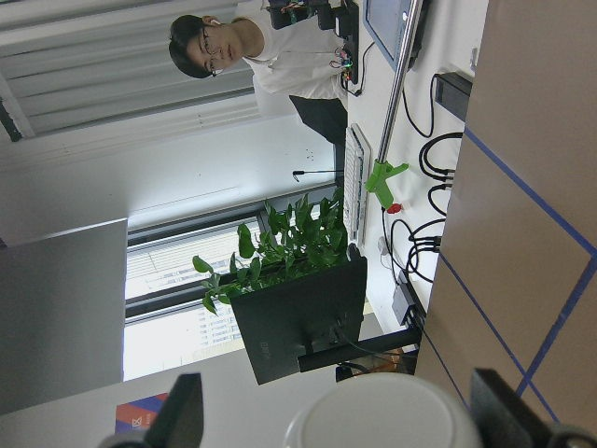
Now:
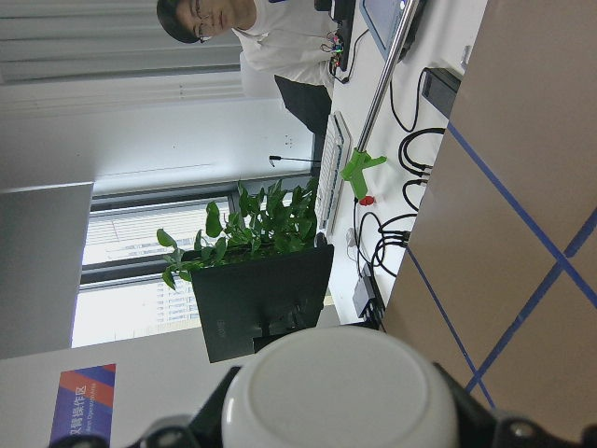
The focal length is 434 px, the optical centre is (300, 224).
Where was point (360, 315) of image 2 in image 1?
[402, 323]
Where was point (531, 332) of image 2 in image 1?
[575, 329]
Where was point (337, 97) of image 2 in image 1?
[352, 110]
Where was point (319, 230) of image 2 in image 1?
[350, 241]
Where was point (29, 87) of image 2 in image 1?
[58, 136]
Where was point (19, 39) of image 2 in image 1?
[44, 92]
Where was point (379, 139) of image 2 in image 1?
[398, 147]
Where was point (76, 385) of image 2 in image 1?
[131, 418]
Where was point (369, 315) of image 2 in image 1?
[411, 321]
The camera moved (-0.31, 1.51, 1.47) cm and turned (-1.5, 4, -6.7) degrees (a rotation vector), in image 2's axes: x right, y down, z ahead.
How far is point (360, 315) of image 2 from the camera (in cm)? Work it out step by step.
In image 1: (402, 323)
Lens distortion: small
Without the rotation = (402, 323) rotated by (1.5, -4, 6.7) degrees = (359, 319)
Parallax in y = 319 - 315 = 4 px, too small to triangulate
Depth ≈ 119.3 cm
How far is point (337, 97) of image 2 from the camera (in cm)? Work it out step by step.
In image 1: (352, 110)
Lens distortion: small
Without the rotation = (352, 110) rotated by (1.5, -4, 6.7) degrees = (335, 104)
Parallax in y = 104 - 97 = 7 px, too small to triangulate
Depth ≈ 123.1 cm
